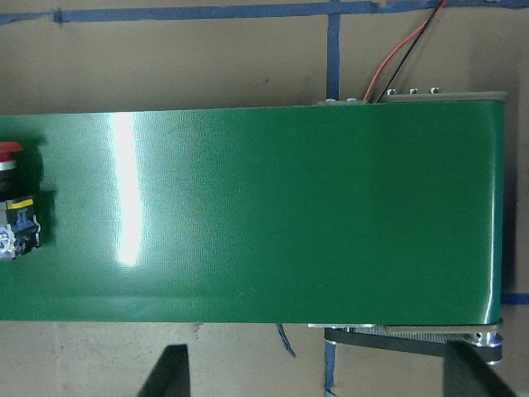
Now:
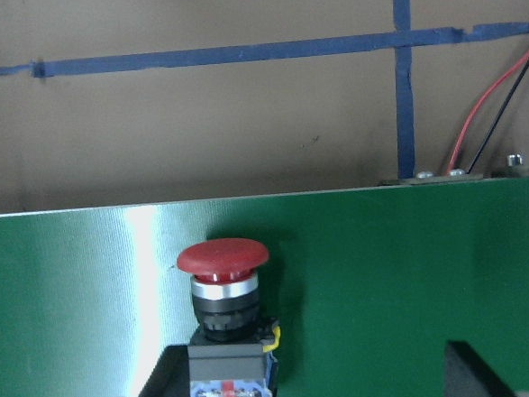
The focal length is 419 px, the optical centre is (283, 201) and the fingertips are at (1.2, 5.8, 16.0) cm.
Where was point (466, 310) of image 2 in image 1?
[351, 197]
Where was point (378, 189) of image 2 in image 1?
[294, 107]
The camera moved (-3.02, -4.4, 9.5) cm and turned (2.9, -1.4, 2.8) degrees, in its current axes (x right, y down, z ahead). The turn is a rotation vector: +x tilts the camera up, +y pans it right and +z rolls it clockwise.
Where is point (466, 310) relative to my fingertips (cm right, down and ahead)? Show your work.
In image 1: (351, 197)
Lens distortion: small
With the camera's turn undone = (351, 197) rotated by (-2.9, 1.4, -2.8) degrees = (362, 215)
Parallax in x = 362 - 466 = -104 px
Pixels from centre = 362 - 283 = 79 px
Depth = (focal length × move right - pixels from centre × move ahead) / parallax = (419 × (-3.02) - 79 × 9.5) / (-104) = (-1265.38 - 750.5) / (-104) = -2015.88 / (-104) = 19.4 cm
Right of the camera = (x - centre x) × depth / focal length = (466 - 283) × 19.4 / 419 = 8.5 cm
Down from the camera = (y - centre y) × depth / focal length = (310 - 201) × 19.4 / 419 = 5.0 cm
Offset = (right, down, depth) - fingertips = (8.5, 5.0, 19.4) - (1.2, 5.8, 16.0) = (7.3, -0.8, 3.4) cm
Between the fingers? no
